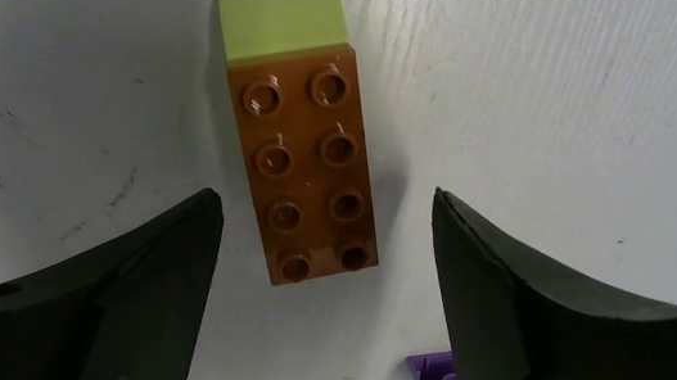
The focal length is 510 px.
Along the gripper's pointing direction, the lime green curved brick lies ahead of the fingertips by 25 mm.
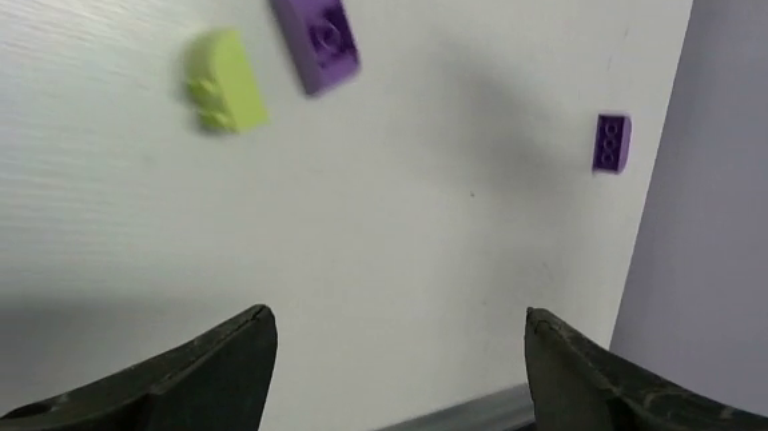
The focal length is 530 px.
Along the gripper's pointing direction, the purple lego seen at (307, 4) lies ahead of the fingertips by 207 mm.
